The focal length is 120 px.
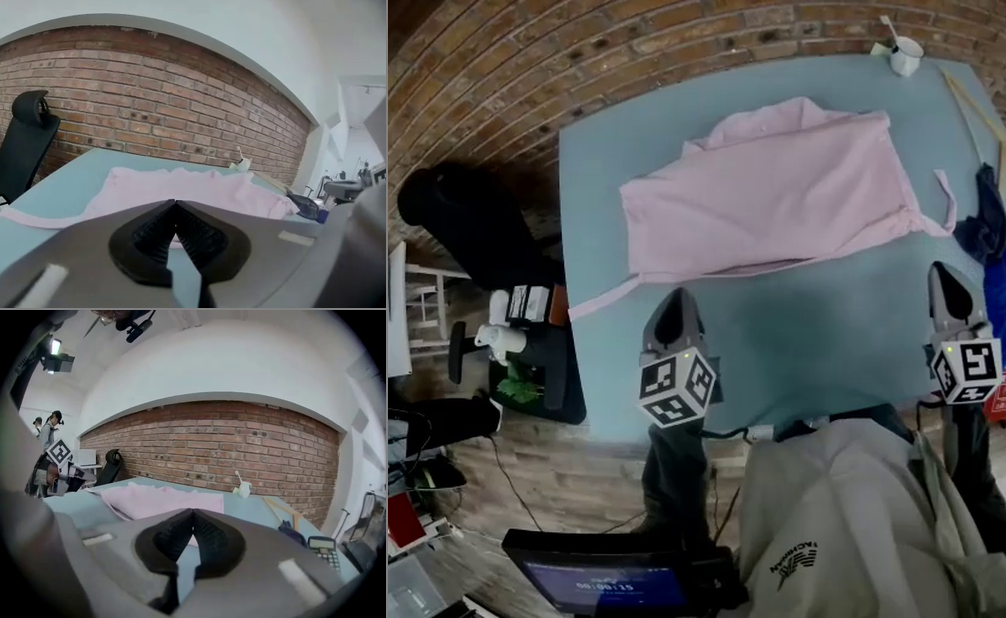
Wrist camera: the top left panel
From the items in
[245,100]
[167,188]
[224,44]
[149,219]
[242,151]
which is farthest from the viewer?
[242,151]

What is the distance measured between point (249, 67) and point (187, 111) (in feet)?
1.611

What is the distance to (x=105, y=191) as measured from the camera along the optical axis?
0.788 ft

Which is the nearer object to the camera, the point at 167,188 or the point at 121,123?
the point at 167,188

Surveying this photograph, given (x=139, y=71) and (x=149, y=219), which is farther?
(x=139, y=71)

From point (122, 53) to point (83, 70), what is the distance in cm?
23.1

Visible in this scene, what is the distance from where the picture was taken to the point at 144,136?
56.6 centimetres

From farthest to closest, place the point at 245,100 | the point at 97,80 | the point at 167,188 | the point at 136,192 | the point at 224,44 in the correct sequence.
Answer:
the point at 245,100, the point at 224,44, the point at 97,80, the point at 167,188, the point at 136,192

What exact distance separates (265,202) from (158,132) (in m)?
0.551

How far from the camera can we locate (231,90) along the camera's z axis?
666mm

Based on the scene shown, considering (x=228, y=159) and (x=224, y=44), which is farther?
(x=228, y=159)

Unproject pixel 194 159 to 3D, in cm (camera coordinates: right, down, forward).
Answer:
(1.0, 3.5, 70.9)

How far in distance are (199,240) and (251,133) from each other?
0.879m

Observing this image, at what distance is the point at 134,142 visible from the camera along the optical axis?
1.829 feet

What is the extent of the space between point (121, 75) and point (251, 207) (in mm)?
749

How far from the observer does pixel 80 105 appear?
0.395 meters

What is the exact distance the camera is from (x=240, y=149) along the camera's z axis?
768mm

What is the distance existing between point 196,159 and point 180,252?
560mm

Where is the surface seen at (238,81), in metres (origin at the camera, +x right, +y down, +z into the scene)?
(0.310, -0.464, 0.665)

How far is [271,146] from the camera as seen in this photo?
0.945 meters

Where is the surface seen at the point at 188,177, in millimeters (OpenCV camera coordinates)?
(-17, 94, 447)

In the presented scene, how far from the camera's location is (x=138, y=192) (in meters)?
0.278

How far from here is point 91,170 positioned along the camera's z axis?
300mm
